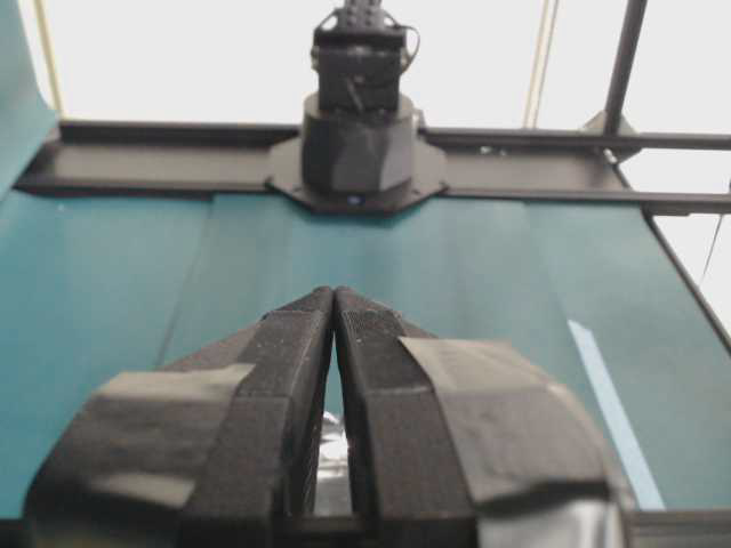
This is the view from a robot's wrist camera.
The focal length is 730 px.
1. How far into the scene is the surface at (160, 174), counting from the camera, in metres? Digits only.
0.836
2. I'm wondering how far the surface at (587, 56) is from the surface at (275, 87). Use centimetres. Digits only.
57.3
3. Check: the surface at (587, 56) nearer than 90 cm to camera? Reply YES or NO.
NO
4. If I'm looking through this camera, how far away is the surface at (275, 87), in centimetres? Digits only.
136.2
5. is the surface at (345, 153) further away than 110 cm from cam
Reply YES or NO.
NO
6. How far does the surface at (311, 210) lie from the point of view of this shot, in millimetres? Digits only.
770
